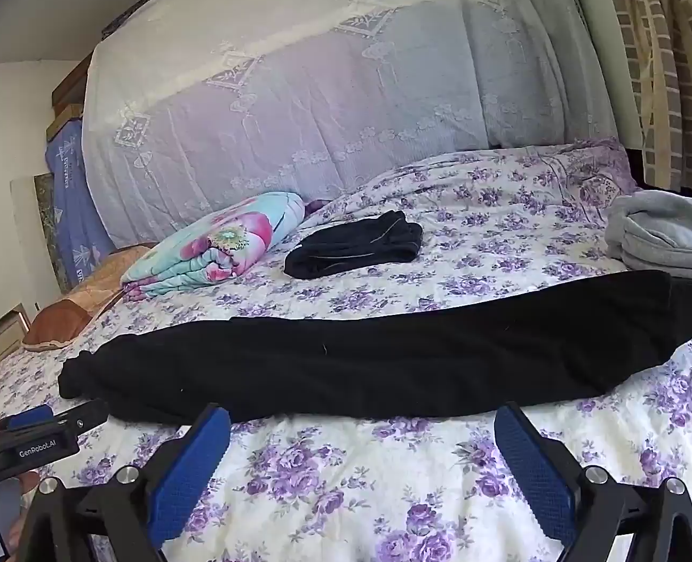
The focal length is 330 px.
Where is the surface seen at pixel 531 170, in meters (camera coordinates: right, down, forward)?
(0.464, -0.294, 0.711)

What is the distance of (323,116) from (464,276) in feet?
2.309

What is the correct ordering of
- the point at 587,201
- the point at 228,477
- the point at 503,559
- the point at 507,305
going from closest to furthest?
the point at 503,559, the point at 228,477, the point at 507,305, the point at 587,201

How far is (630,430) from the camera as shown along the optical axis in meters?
0.146

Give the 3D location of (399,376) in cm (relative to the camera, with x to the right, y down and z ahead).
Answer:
(4.2, 7.4, 24.7)

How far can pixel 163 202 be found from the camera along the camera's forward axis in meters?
1.087

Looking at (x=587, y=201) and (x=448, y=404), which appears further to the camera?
(x=587, y=201)

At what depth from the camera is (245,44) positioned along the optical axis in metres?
0.845

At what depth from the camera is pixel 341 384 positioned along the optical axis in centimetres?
25.3

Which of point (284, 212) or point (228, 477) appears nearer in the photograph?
point (228, 477)

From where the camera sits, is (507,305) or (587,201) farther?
(587,201)

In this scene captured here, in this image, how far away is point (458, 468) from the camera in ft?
0.576

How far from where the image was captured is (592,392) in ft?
0.624

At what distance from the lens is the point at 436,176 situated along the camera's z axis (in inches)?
32.43

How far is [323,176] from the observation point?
0.982 metres

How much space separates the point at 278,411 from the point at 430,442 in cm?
13.3

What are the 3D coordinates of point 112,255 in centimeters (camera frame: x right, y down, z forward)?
(-87.4, -11.6, 100.2)

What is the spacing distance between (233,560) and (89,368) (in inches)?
12.37

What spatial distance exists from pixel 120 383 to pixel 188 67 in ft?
3.577

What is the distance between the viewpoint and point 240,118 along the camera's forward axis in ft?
3.081

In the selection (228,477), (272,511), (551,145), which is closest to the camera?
(272,511)

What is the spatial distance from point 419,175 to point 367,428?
29.85 inches

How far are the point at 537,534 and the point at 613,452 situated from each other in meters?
0.082
